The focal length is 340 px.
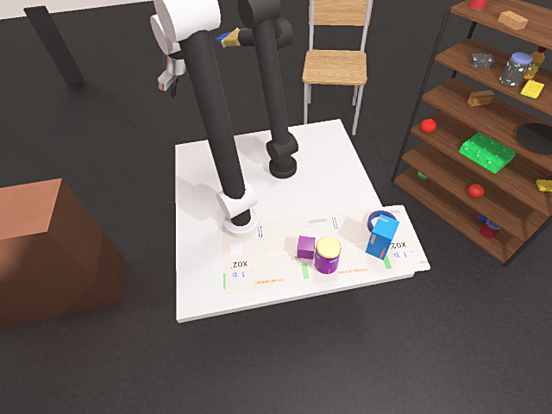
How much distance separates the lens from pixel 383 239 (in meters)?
1.018

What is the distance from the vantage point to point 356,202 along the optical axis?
1.246 m

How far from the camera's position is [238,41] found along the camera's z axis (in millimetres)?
1190

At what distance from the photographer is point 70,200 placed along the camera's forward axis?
5.083 ft

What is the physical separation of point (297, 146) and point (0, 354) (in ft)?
6.094

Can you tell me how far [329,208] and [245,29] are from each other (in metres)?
0.677

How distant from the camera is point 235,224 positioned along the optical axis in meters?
1.158

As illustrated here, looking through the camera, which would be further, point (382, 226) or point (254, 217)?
point (254, 217)

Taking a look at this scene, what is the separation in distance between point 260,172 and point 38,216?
911 millimetres

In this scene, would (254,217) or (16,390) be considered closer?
(254,217)

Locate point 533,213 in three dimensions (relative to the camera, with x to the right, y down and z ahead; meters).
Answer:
(1.402, 0.035, 1.869)

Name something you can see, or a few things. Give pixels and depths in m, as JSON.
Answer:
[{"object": "cube", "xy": [305, 247], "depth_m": 1.076}, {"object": "can", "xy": [327, 254], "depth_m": 0.993}, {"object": "box", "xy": [382, 236], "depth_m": 1.011}]

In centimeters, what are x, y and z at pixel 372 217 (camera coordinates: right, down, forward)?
(33.0, 3.7, 117.7)

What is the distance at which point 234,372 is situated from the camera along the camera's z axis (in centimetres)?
166.1

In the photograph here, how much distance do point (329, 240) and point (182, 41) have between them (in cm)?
64.6

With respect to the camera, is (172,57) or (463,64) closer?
(172,57)

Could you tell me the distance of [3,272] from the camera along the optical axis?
1482mm

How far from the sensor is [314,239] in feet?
3.591
